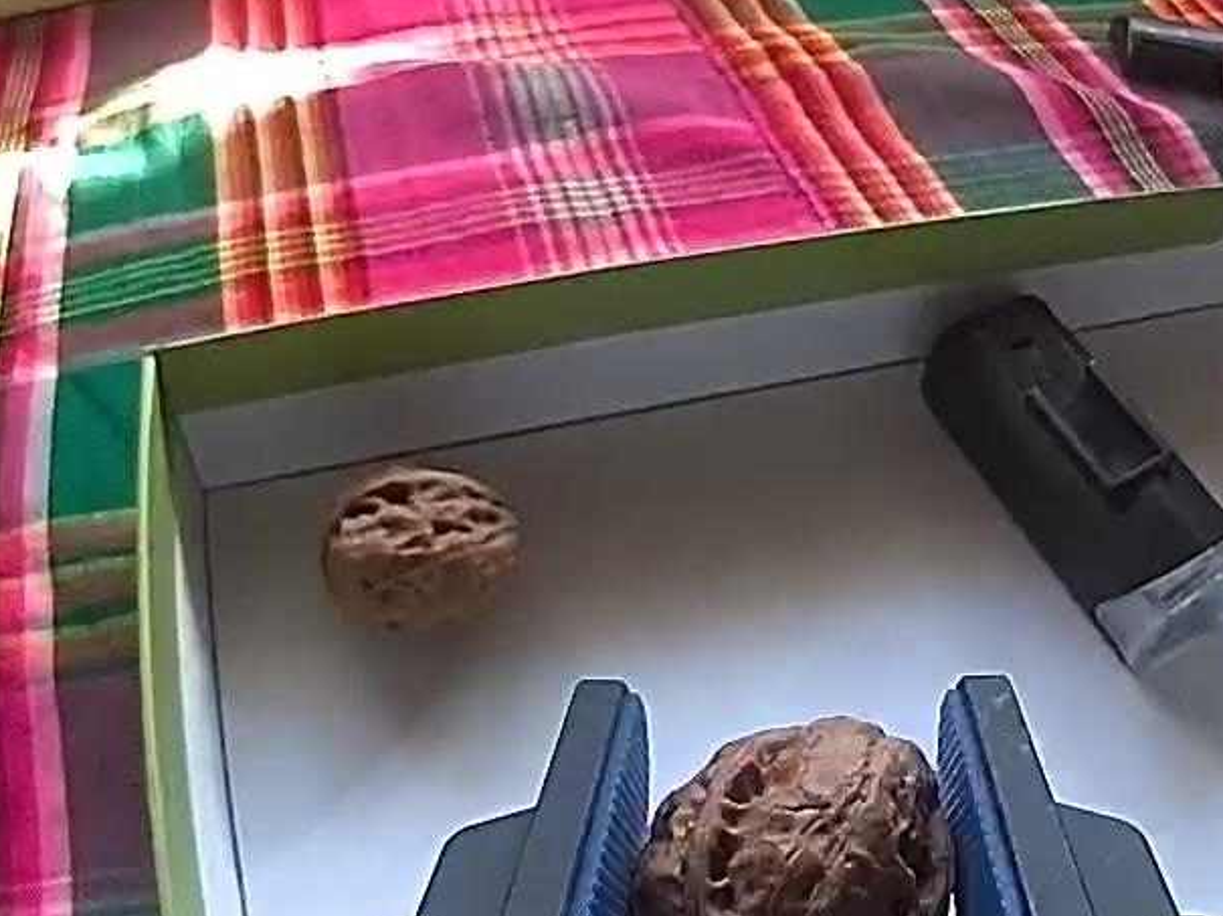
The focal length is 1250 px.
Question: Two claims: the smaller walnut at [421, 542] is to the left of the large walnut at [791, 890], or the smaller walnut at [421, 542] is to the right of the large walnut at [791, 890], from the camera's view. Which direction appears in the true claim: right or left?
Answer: Left

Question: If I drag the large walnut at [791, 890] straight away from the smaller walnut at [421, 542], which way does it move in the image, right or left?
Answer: Right

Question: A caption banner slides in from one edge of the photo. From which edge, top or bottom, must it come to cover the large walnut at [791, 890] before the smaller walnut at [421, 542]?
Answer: Bottom

